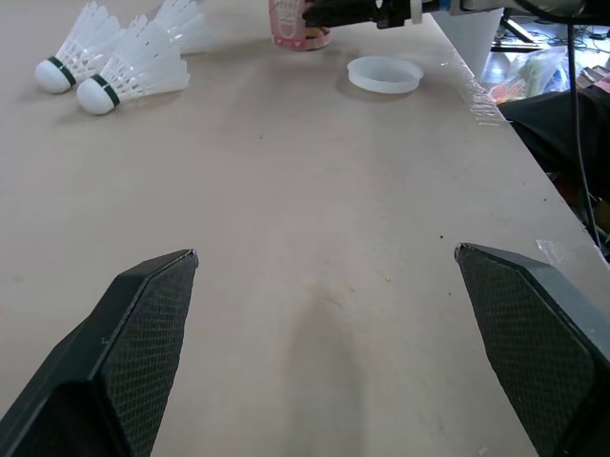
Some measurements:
### Does the gap between the lens and the point at 120,128 exceed 42 cm? True or false?
false

### Who is nearer to the camera, the point at 153,382 or the point at 268,333?
the point at 153,382

### Depth estimate for the point at 288,42, please.
38.1 cm

### Camera-to-point at 479,292 range?
8.9 cm

### Next, the distance between the point at 479,292 and the point at 288,42.
36.1 cm

### Using depth, how far is the point at 153,382 from the point at 352,431?
7.2 cm

